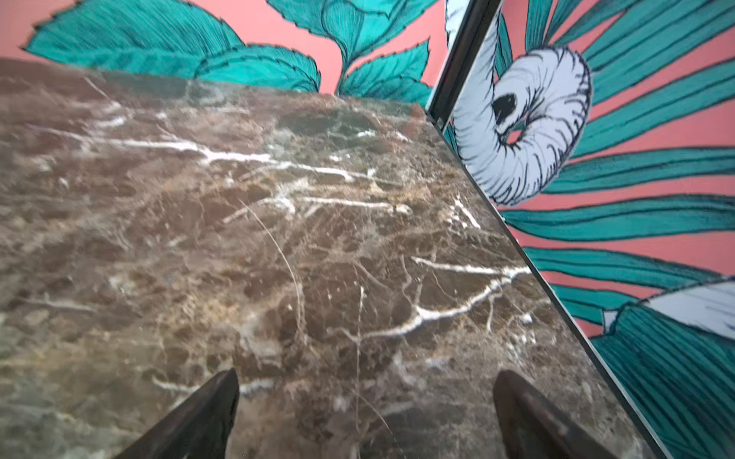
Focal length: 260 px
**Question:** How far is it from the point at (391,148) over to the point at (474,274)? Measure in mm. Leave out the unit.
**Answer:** 173

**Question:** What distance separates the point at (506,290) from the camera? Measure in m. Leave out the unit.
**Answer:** 0.220

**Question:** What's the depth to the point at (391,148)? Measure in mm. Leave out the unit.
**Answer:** 318

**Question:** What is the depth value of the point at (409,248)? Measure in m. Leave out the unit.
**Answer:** 0.226

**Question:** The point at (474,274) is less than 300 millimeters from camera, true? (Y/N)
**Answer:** Y

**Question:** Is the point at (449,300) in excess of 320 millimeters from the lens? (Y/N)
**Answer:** N

